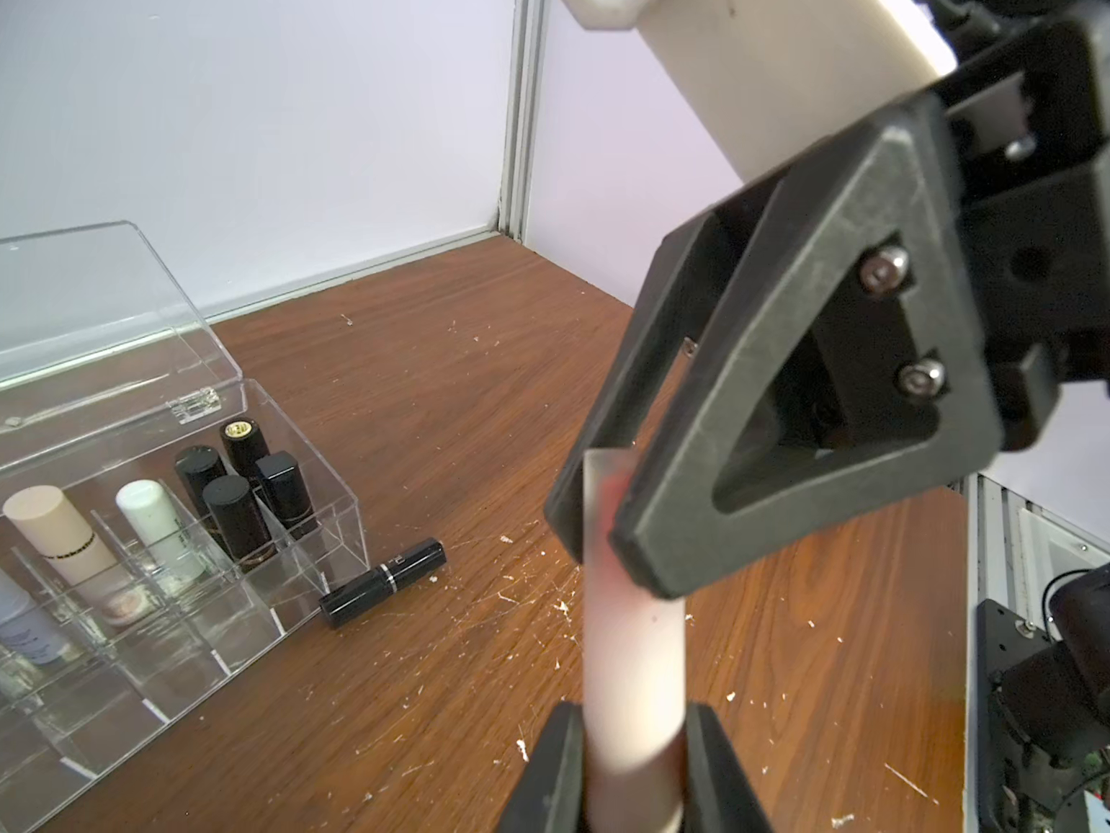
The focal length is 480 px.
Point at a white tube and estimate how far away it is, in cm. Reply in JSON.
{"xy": [634, 627], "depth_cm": 8.2}
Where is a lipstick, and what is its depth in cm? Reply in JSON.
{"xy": [398, 573], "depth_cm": 31.4}
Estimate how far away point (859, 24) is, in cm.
8.2
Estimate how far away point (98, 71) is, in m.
0.342
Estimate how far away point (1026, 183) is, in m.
0.082
